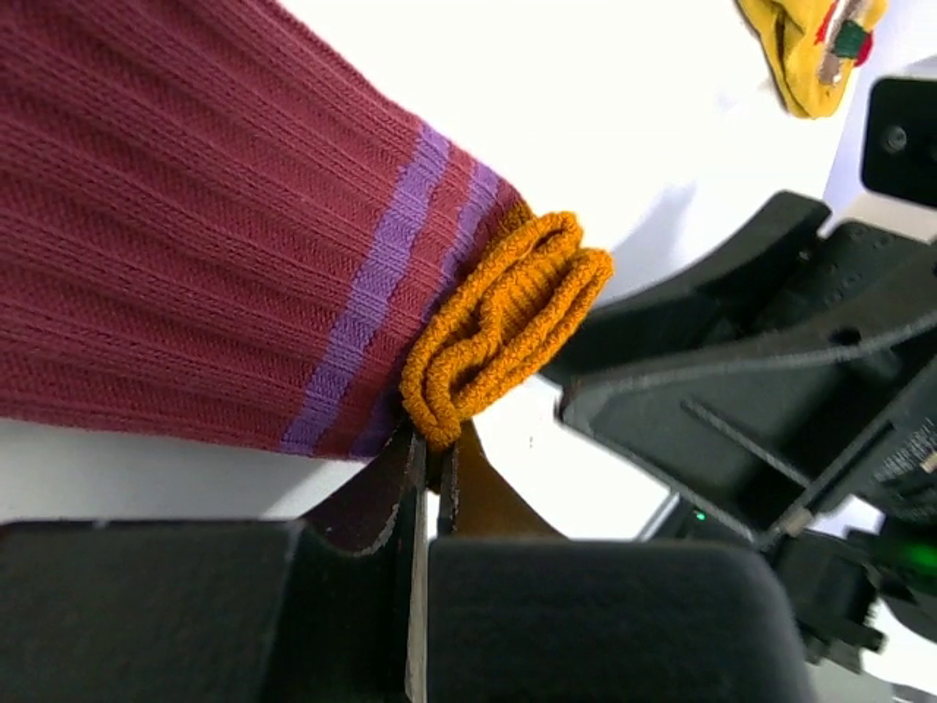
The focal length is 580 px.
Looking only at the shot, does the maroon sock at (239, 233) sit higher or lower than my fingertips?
Higher.
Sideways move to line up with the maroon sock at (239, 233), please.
Left: 1.3 in.
